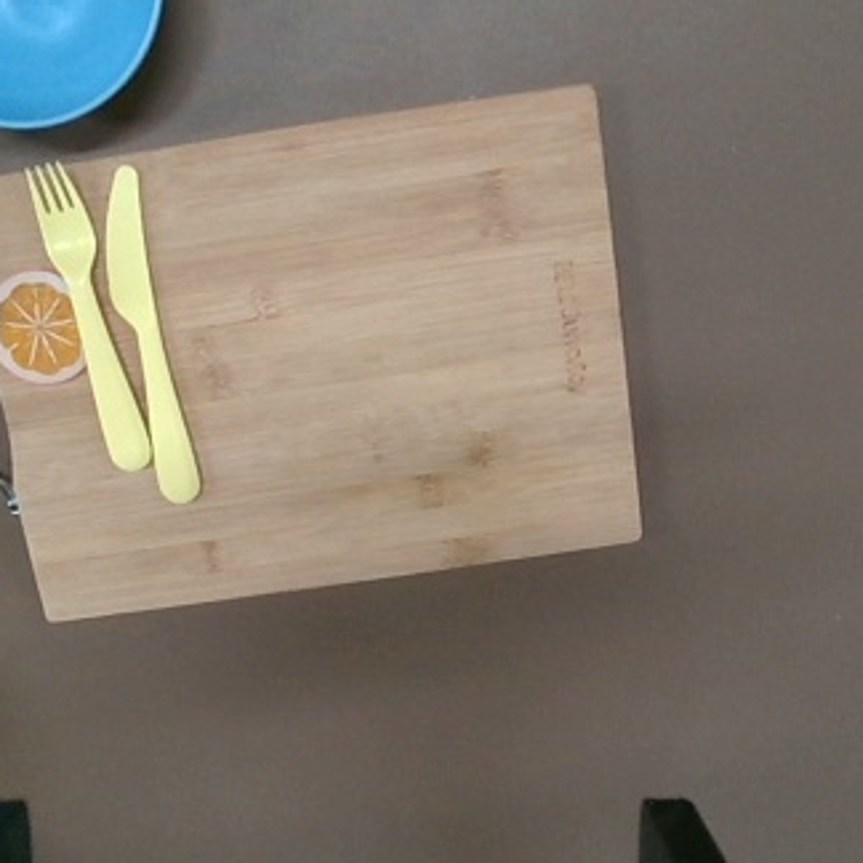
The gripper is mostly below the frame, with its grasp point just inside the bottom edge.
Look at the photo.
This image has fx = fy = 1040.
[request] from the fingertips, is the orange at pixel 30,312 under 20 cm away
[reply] No.
